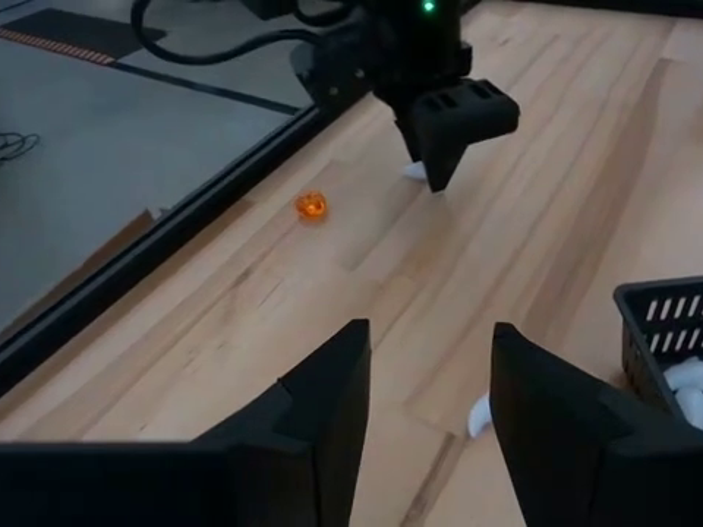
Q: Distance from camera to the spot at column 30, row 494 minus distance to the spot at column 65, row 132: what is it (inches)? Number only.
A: -95.0
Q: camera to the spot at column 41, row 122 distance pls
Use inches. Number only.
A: 101.2
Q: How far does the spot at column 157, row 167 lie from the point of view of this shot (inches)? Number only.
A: 82.3
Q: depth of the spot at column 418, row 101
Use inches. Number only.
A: 10.6
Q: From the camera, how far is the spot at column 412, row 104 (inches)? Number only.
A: 10.8
